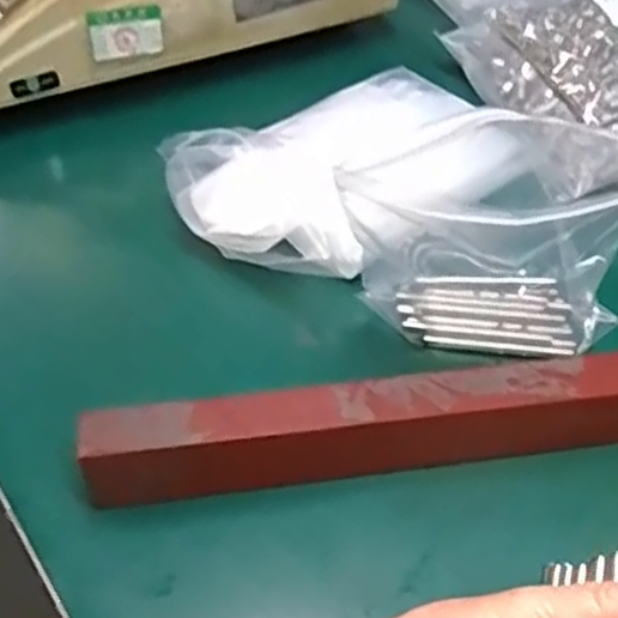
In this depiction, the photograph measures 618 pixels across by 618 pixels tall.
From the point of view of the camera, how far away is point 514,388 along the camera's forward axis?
0.386 metres

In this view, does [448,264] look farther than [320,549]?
Yes

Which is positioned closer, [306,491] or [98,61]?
[306,491]

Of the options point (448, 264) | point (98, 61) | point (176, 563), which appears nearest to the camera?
point (176, 563)

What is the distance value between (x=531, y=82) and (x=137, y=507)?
15.54 inches

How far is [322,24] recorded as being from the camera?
0.677 meters

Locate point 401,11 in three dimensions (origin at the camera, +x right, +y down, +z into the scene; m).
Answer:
(0.076, -0.233, 0.729)

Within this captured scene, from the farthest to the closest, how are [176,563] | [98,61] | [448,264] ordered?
[98,61], [448,264], [176,563]

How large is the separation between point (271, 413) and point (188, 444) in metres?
0.038

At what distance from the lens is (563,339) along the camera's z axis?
0.450 m

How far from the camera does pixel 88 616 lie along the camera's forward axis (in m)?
0.351

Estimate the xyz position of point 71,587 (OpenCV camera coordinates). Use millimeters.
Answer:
(-97, 114, 358)

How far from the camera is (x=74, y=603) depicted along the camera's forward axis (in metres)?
0.353

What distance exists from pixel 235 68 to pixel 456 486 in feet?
1.250

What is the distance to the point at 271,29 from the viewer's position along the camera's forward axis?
66.0cm

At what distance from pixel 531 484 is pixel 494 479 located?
18 millimetres

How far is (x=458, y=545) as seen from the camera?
14.64 inches

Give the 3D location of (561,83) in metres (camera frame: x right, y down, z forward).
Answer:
(0.163, -0.144, 0.573)

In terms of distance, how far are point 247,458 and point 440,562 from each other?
0.096 metres

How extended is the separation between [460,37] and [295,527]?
1.364 ft

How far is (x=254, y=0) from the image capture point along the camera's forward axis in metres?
0.636

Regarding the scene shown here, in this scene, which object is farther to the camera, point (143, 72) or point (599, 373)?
point (143, 72)

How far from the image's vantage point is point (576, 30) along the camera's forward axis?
598 mm
